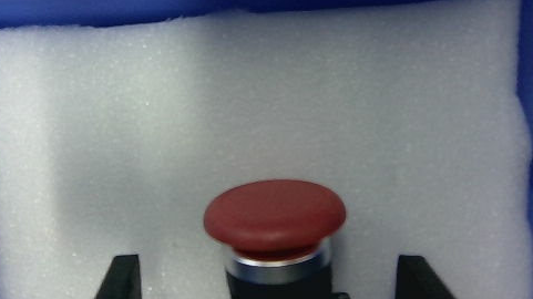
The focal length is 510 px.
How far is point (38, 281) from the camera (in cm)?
16.2
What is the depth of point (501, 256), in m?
0.16
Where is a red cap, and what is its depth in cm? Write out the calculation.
Pixel: (269, 219)
Opposite edges: (204, 219), (345, 219)
Size in pixels = 345 − 204 = 141 px
Real size ≈ 3.7 cm
Depth = focal length × real size / size in pixels = 510 × 3.7 / 141 = 13.4 cm
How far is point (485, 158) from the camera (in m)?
0.16
